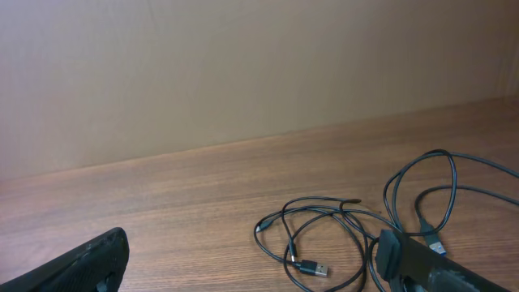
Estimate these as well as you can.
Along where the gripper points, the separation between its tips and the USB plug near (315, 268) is 0.132 meters.
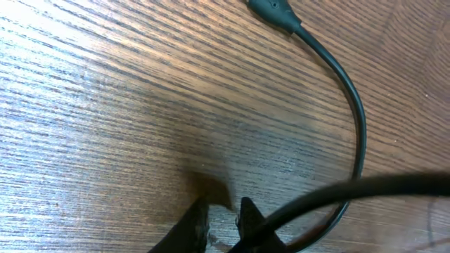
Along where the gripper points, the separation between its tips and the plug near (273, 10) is 0.029 meters.
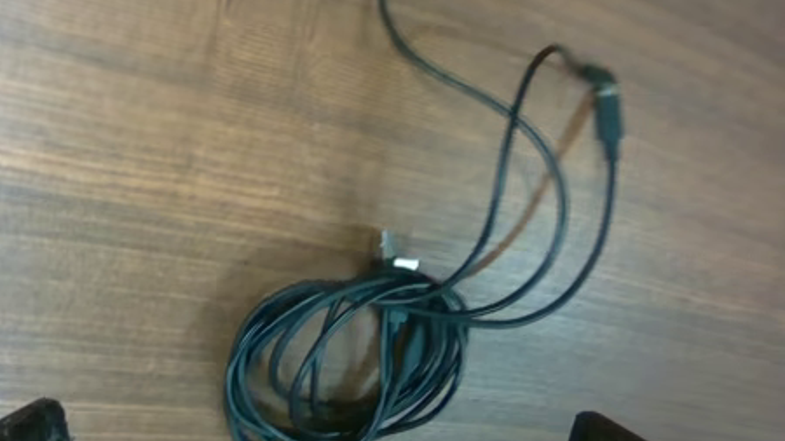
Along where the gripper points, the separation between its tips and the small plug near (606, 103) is 0.212 meters.
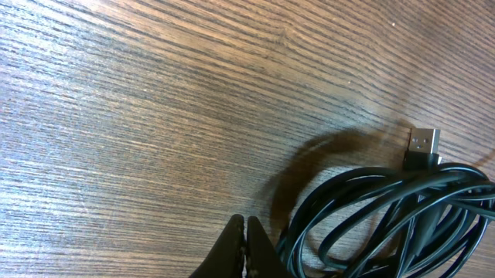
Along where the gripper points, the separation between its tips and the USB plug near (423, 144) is 0.041 meters.
